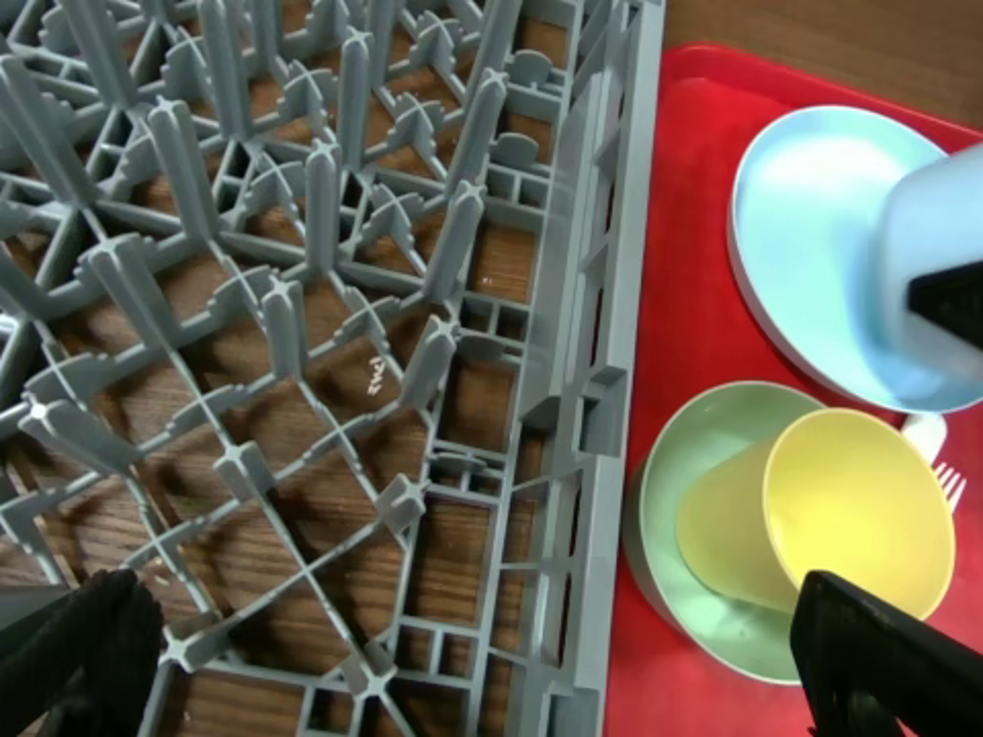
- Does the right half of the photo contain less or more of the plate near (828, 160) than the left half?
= more
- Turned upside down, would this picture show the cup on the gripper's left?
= yes
